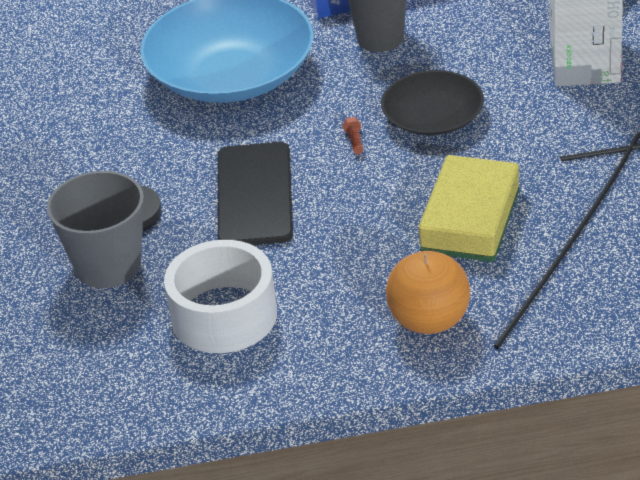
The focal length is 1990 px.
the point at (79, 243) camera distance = 174 cm
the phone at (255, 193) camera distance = 186 cm
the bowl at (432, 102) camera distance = 195 cm
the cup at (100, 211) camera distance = 181 cm
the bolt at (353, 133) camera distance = 191 cm
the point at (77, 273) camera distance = 179 cm
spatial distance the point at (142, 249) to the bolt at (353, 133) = 24 cm
